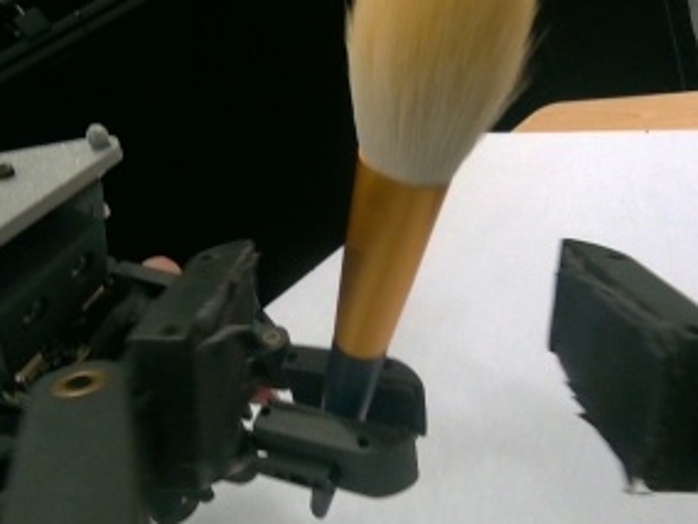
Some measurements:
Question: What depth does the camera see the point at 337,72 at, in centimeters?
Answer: 120.6 cm

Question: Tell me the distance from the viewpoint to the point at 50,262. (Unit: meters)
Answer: 0.139 m

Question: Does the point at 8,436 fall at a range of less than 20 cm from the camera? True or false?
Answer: True

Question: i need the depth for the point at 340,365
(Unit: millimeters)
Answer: 119 mm

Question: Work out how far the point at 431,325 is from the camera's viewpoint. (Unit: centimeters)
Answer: 36.6 cm

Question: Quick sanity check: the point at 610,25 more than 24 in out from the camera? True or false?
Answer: True

